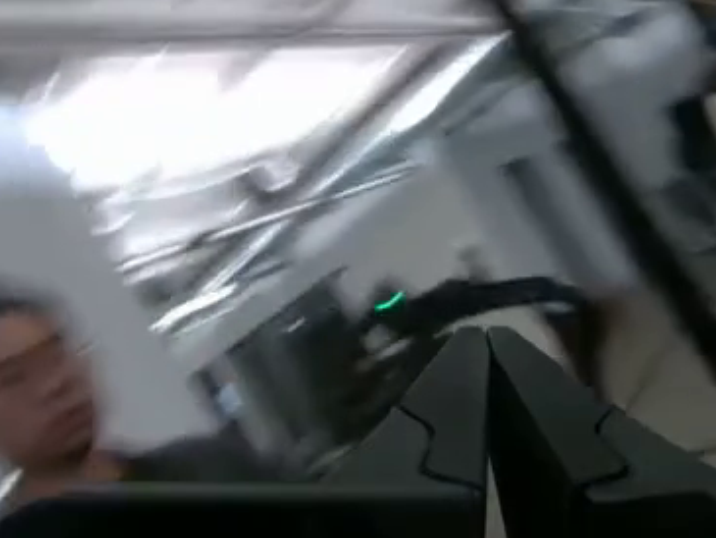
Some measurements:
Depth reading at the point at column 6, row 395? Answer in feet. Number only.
2.8

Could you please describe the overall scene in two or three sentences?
This is a tilted indoor view with a bright ceiling area, pale walls and long pipe-like shapes overhead. A person with short dark hair is at the lower left, and dark gripper fingers reach in from the bottom. A dark shape with a small glowing green streak is visible near the middle.

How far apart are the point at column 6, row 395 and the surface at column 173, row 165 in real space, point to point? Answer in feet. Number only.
11.4

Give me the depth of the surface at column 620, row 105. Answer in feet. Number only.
15.0

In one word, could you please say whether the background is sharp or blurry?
Blurry

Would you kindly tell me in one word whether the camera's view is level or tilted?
Tilted

